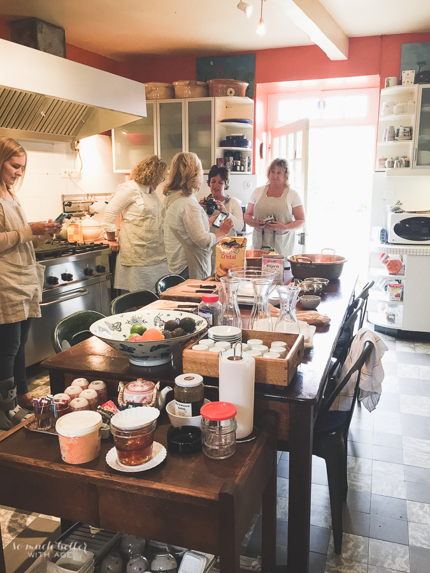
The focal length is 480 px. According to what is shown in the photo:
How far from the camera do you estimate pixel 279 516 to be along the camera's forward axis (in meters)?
2.10

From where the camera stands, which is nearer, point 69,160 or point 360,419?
point 360,419

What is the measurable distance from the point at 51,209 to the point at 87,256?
0.93 meters

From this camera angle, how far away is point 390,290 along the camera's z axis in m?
4.55

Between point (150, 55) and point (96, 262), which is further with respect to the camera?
point (150, 55)

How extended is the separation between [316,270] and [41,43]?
3.20m

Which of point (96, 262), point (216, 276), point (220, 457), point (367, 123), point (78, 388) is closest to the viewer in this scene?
point (220, 457)

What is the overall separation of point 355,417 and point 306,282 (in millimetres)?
1021

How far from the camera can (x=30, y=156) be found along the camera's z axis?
4.38 metres

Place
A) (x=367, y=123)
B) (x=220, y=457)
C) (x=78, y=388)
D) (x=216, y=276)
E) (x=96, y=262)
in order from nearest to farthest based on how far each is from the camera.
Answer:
(x=220, y=457), (x=78, y=388), (x=216, y=276), (x=96, y=262), (x=367, y=123)

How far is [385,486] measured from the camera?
2332mm

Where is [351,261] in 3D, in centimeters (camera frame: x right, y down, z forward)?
(233, -42, 822)

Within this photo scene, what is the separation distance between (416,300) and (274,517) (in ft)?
11.2

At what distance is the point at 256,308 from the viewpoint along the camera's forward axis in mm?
1792

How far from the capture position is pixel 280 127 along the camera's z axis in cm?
556

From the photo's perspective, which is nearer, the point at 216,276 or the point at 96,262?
the point at 216,276

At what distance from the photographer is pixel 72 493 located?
1.16 meters

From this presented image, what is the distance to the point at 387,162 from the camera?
4.81 metres

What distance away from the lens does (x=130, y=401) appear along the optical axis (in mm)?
1355

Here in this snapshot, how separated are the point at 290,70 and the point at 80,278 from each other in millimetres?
3256

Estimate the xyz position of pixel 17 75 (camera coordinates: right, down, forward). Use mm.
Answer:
(-1329, -1421, 3240)

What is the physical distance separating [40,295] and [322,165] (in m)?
7.10

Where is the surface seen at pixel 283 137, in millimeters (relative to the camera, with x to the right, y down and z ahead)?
(776, -1685, 5430)
